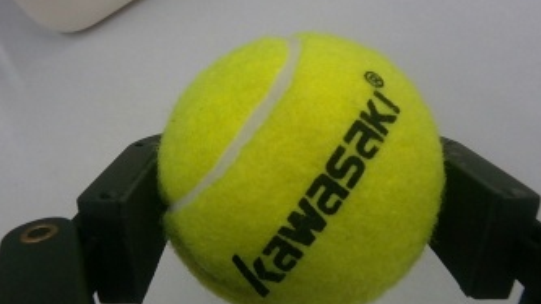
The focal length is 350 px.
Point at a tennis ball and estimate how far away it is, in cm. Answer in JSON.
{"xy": [301, 161], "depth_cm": 6.7}
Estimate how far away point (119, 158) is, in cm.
8.9
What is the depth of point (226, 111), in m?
0.071
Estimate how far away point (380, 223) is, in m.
0.070
